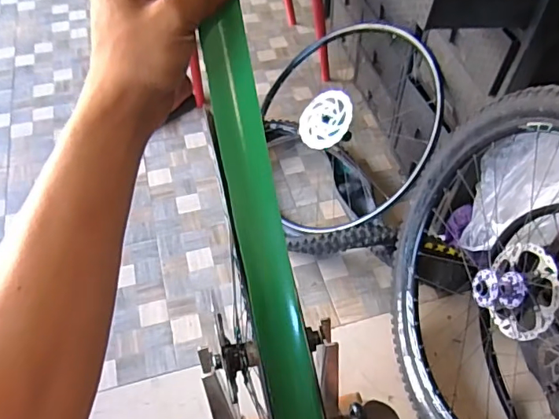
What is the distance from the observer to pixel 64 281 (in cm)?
27.5

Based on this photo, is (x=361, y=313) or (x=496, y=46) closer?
(x=496, y=46)

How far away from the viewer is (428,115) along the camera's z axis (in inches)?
49.55

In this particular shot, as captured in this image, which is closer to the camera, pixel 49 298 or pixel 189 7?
pixel 49 298

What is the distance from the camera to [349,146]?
1.551m

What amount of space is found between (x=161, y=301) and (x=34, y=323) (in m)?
1.035

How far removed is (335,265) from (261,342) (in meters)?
1.009

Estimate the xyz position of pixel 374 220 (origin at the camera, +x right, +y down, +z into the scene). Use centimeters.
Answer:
(25.4, 3.1, 130.0)

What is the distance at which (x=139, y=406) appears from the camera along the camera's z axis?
3.548ft

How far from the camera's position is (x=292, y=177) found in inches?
59.47

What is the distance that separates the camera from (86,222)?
29.2 centimetres

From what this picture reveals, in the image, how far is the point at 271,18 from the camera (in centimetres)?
211.4

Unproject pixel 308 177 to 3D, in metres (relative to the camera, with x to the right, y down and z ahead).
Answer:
(0.090, -0.093, 1.485)

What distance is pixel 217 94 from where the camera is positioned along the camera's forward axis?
35.0cm

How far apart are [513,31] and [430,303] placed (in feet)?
2.021

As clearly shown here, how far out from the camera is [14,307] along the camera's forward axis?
25.6cm

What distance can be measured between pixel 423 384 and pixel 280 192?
0.705m

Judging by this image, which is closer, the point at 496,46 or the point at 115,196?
the point at 115,196

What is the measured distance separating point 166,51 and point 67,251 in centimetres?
13.8

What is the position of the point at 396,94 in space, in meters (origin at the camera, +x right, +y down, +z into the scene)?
(0.344, -0.330, 1.450)

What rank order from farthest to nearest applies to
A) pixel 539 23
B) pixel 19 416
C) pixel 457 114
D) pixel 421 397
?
1. pixel 457 114
2. pixel 421 397
3. pixel 539 23
4. pixel 19 416

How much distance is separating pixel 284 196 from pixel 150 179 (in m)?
0.408

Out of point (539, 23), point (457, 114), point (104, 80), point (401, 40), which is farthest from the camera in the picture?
point (401, 40)
